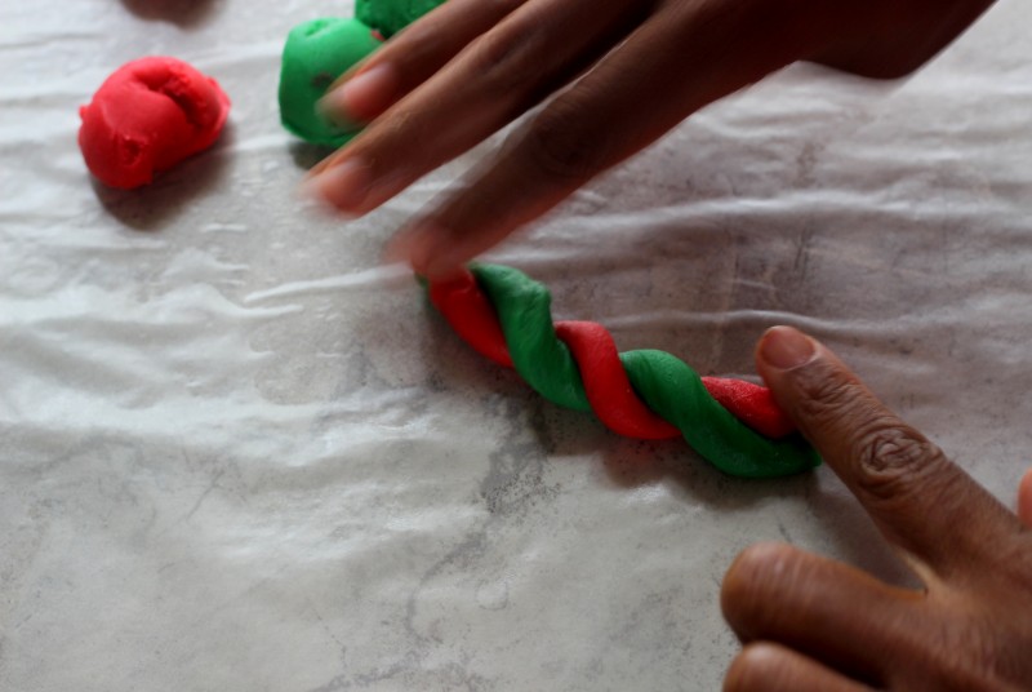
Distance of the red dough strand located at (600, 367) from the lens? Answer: Around 12.0 inches.
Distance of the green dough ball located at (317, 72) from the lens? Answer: Around 13.6 inches.
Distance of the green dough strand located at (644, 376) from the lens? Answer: Around 11.9 inches.
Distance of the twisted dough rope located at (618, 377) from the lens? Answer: Around 12.0 inches.
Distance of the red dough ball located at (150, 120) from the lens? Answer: Around 13.6 inches.
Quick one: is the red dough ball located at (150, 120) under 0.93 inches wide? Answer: No
